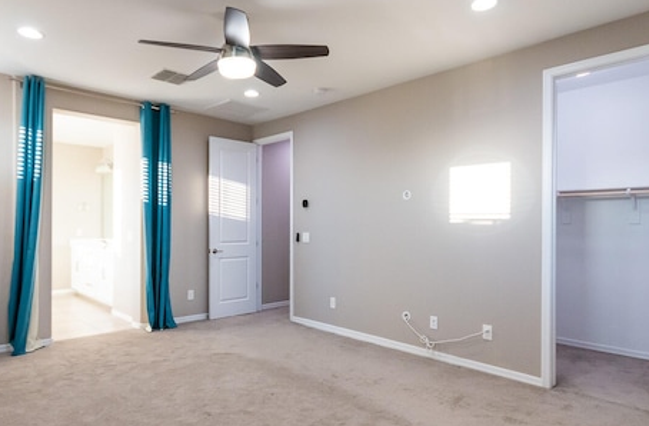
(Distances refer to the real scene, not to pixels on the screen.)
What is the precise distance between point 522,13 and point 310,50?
5.07 ft

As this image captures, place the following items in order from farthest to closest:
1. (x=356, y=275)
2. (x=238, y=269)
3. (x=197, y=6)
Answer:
(x=238, y=269), (x=356, y=275), (x=197, y=6)

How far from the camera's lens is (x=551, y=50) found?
350 centimetres

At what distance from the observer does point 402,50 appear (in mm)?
3646

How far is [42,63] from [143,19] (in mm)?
1492

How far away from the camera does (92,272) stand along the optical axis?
21.3 ft

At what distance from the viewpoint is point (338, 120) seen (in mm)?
5095

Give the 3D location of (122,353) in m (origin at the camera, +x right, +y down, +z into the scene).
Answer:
(-2.05, 1.43, 3.92)

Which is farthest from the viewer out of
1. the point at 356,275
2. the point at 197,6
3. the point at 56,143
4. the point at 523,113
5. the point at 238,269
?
the point at 56,143

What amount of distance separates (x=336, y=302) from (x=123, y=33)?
3.52 meters

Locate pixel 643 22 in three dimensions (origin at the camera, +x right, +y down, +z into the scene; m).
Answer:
(2.24, -1.33, 3.11)

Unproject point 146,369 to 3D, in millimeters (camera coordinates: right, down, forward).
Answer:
(-1601, 1410, 3485)

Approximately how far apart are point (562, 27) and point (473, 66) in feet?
2.55

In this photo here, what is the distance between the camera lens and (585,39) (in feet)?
11.0

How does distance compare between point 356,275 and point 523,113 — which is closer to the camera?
point 523,113

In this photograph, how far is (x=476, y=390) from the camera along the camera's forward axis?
323 cm

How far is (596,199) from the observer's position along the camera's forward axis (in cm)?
465

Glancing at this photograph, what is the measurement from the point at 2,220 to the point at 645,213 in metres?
6.56

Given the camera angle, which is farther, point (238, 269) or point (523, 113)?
point (238, 269)

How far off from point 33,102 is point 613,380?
6009mm

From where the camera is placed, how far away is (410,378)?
346cm

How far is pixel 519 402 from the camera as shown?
9.93 ft

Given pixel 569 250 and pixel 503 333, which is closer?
pixel 503 333
